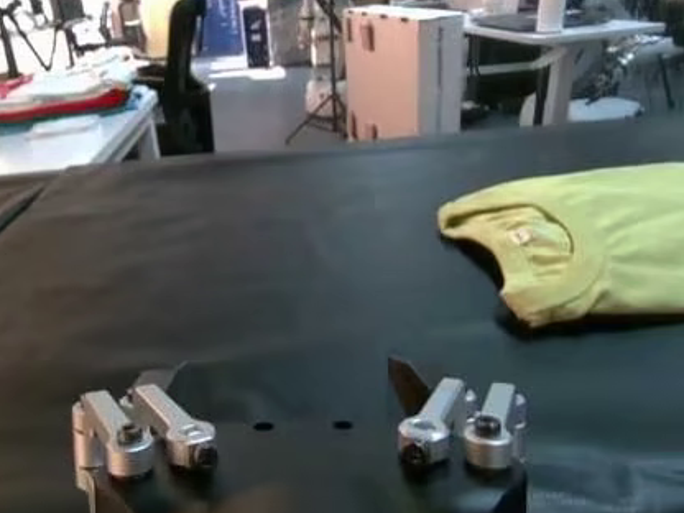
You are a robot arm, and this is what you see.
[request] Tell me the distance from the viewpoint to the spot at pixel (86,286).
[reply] Around 43 centimeters
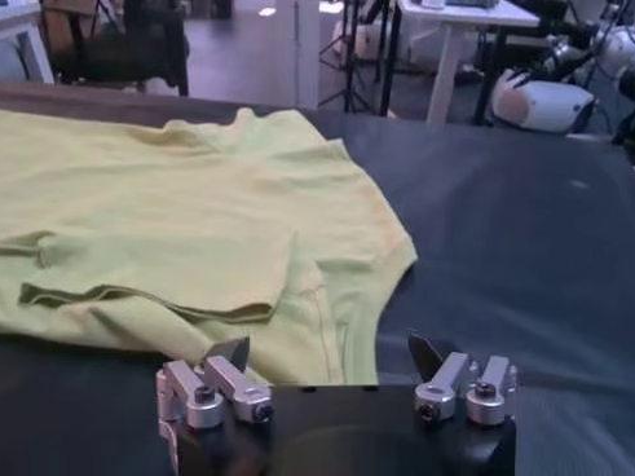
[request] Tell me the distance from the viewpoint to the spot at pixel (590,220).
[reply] Around 40 centimeters
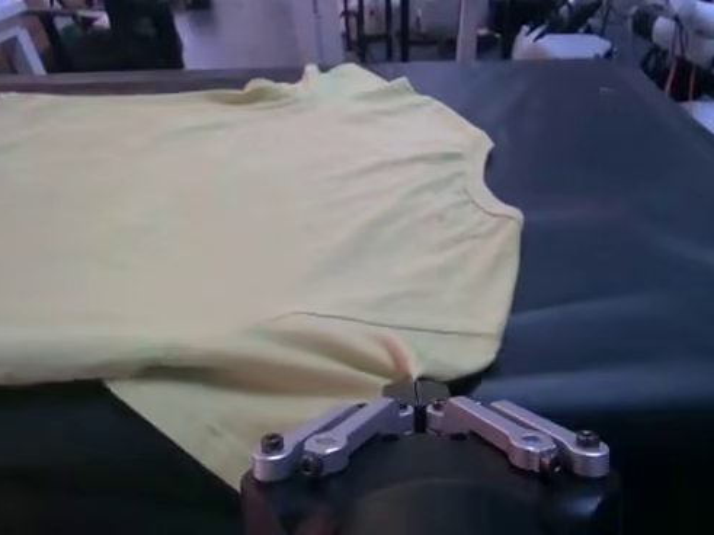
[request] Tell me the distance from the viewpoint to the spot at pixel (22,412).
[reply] Around 29 centimeters
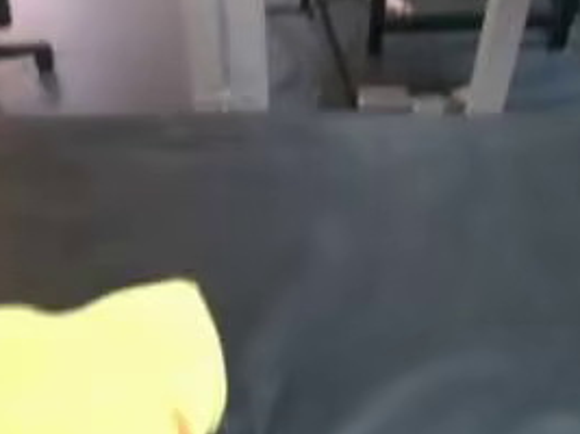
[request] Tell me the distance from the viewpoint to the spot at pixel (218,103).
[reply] Around 108 centimeters
